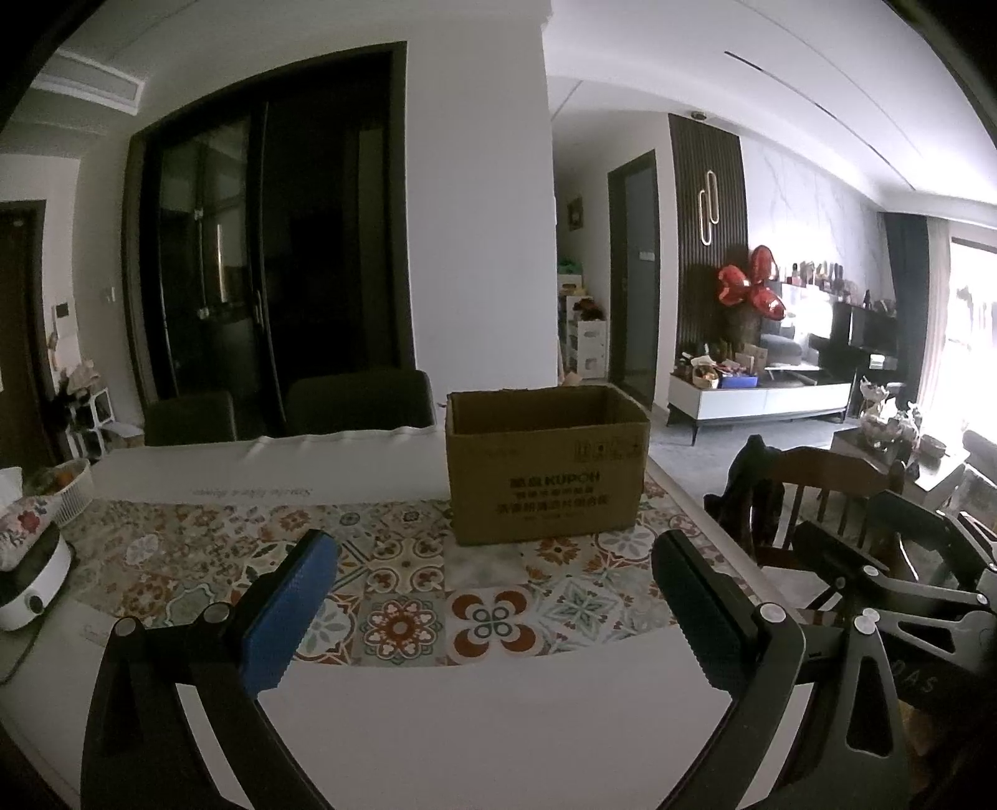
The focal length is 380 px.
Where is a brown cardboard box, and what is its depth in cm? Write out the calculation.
Position in the image: (548, 465)
Edge pixels: (447, 470), (646, 457)
Size in the image = sqrt((646 - 447)^2 + (470 - 457)^2) = 199 px
Actual size: about 22.8 cm
Depth = focal length * actual size / size in the image = 380 * 22.8 / 199 = 43.5 cm
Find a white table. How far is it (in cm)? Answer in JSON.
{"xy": [486, 716], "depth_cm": 24.4}
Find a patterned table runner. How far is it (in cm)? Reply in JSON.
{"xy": [397, 581], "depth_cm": 39.9}
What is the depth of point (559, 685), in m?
0.269
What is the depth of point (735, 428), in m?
2.503
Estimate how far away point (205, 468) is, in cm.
65.4
